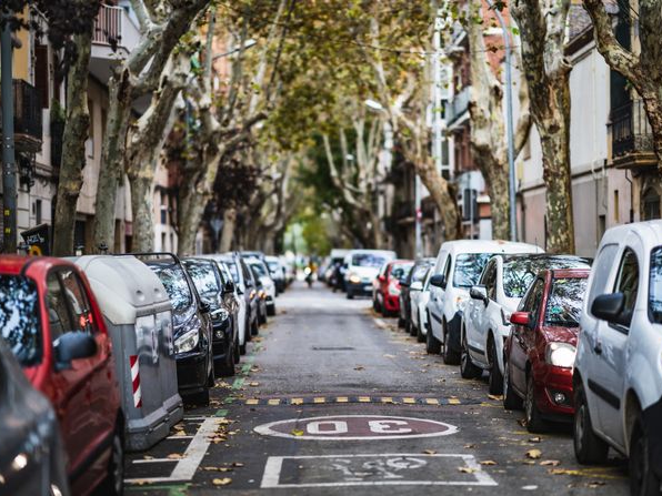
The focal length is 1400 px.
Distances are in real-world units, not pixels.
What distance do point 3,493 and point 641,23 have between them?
12.8 m

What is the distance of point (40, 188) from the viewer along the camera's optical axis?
31891 mm

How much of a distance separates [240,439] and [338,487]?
2.72m

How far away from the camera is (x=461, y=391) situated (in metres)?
16.6

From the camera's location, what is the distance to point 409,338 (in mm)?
27805

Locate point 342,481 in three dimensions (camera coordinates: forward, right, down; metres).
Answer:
(9.86, 0.08, 1.64)

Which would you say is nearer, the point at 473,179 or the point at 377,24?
the point at 377,24

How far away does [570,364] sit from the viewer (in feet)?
39.7

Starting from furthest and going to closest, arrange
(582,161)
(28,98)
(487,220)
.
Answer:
(487,220) → (582,161) → (28,98)

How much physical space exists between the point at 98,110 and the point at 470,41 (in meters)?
12.1

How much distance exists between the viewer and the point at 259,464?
35.1 feet

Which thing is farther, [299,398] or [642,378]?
[299,398]

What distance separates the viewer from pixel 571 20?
38875mm

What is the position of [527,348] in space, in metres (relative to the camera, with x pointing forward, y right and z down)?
(12.89, 1.80, 0.93)

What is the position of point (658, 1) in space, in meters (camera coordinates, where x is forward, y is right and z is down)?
(16.17, 3.78, -2.85)

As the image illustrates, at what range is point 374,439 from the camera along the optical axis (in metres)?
12.1

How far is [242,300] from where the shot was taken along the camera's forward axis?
2474 centimetres

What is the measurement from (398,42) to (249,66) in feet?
24.5

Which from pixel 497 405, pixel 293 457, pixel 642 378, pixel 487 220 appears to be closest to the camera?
pixel 642 378

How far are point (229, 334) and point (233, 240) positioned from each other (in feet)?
186

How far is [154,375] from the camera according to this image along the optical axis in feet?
37.9

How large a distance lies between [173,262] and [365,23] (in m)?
22.7

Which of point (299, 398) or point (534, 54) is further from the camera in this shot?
point (534, 54)
